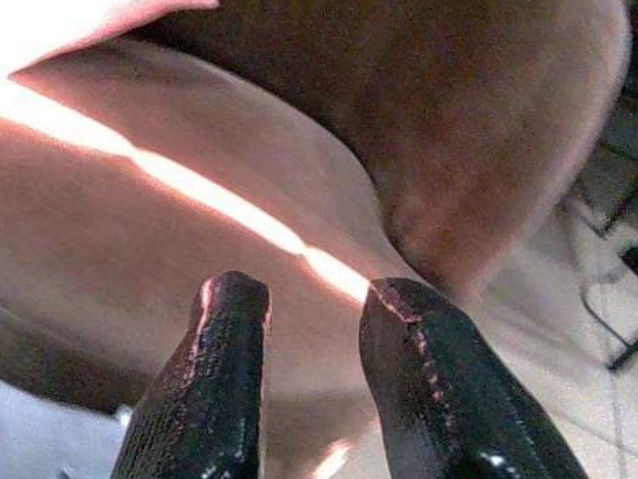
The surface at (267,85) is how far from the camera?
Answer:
82.5 cm.
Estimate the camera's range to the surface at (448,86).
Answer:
60.4 cm.
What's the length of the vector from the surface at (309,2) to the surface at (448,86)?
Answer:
26.7 cm.
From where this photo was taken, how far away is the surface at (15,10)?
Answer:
52.1 cm.
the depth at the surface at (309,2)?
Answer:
75.8 cm.
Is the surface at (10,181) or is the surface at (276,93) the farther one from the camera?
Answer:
The surface at (276,93).
